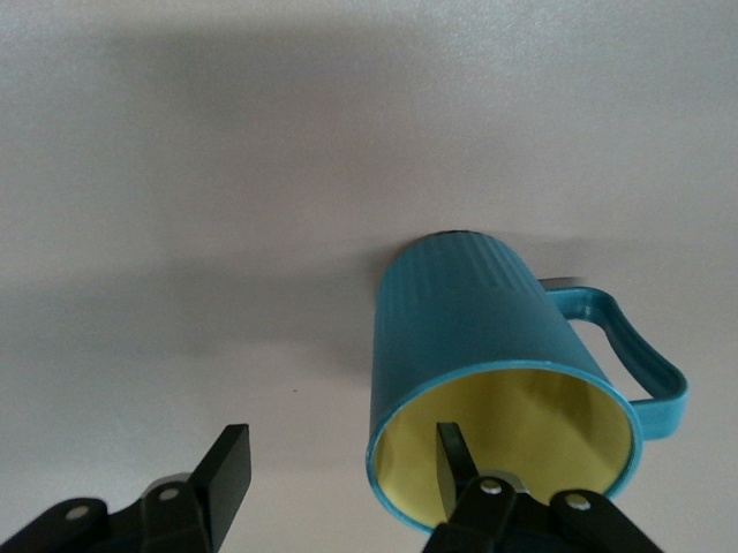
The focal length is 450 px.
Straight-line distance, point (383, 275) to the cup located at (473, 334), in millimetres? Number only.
87
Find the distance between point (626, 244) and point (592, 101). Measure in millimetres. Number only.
69
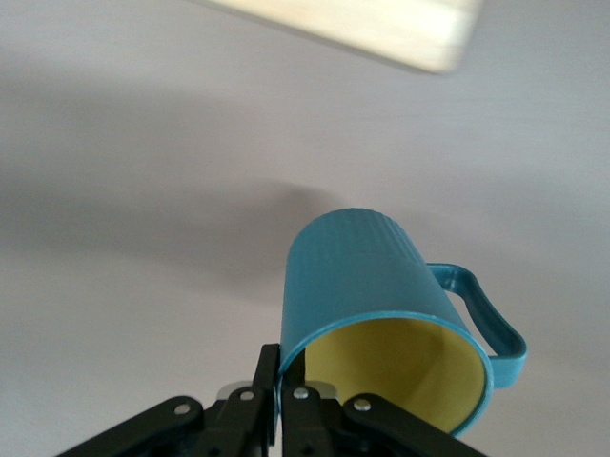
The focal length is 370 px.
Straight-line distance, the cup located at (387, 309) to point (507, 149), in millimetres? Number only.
216
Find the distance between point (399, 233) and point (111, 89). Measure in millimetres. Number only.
220
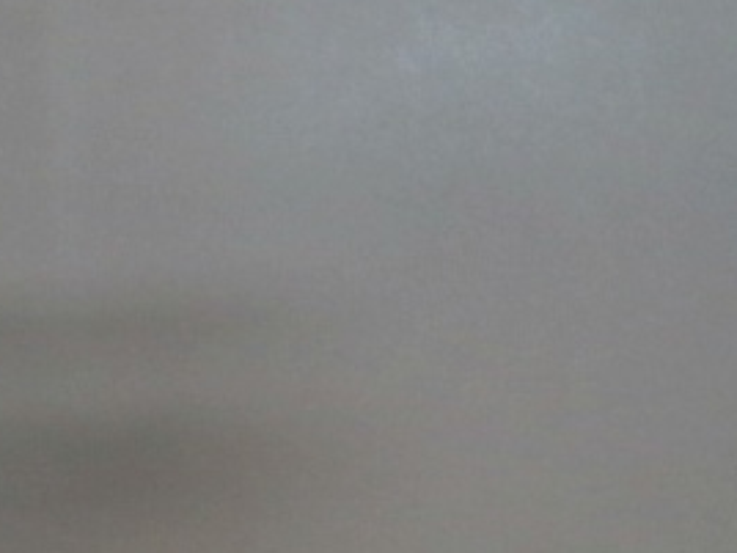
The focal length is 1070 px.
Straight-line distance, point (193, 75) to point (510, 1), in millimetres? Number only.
181
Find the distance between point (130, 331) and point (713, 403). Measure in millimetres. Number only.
336
